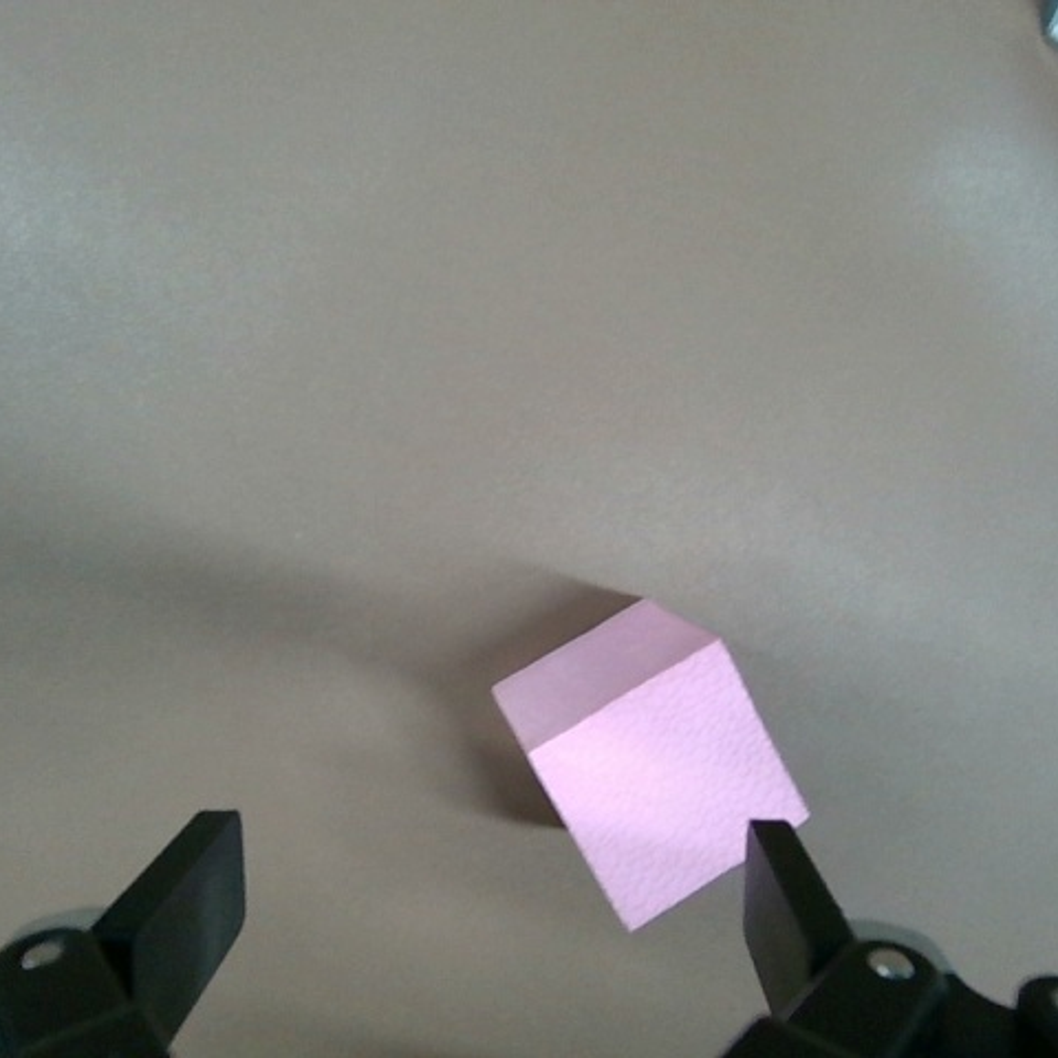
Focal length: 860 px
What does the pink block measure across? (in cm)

About 6.0 centimetres.

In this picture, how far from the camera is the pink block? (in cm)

About 22.6 centimetres.

